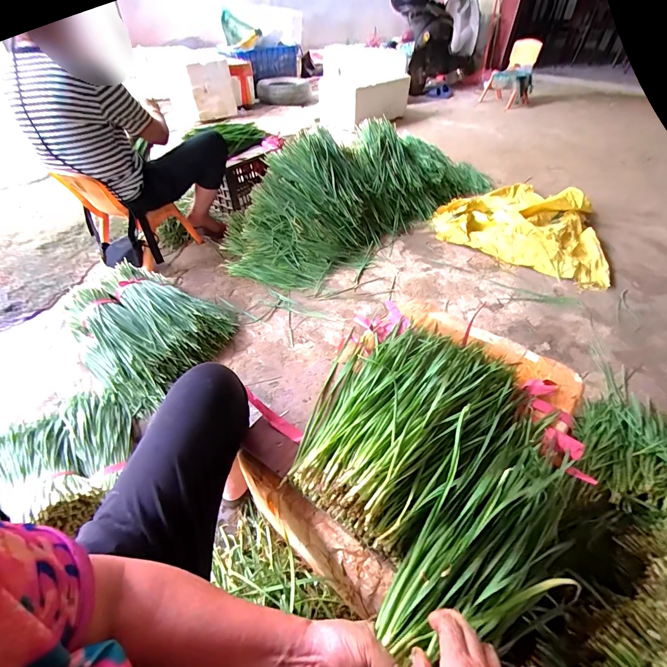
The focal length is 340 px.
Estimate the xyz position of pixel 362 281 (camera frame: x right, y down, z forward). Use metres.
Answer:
(0.120, -0.219, 1.431)

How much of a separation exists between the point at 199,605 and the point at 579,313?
4.747ft

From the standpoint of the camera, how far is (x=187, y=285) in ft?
4.54

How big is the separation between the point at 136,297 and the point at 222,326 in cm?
27.6

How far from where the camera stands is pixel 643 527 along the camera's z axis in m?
0.65

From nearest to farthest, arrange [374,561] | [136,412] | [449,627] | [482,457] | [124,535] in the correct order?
1. [449,627]
2. [124,535]
3. [374,561]
4. [482,457]
5. [136,412]

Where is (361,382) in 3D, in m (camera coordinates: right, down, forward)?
(0.052, 0.090, 0.628)

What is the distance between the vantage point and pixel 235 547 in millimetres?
736

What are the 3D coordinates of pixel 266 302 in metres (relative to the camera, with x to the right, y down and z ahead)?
(-0.264, -0.123, 1.352)

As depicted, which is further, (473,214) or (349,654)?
(473,214)

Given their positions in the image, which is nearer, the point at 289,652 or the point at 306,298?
the point at 289,652

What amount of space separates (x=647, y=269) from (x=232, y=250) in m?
1.76

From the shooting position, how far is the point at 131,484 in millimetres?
429

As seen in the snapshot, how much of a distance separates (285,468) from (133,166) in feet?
3.83

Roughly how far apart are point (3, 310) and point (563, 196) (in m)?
2.37

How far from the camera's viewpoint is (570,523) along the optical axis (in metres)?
0.70

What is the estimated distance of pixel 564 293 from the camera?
135.5 centimetres

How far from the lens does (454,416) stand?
21.35 inches

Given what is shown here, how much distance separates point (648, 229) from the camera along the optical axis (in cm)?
159.6

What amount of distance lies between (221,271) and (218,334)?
41.2 cm

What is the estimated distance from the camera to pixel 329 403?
2.111ft

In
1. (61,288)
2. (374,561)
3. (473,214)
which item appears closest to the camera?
(374,561)

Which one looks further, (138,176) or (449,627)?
(138,176)
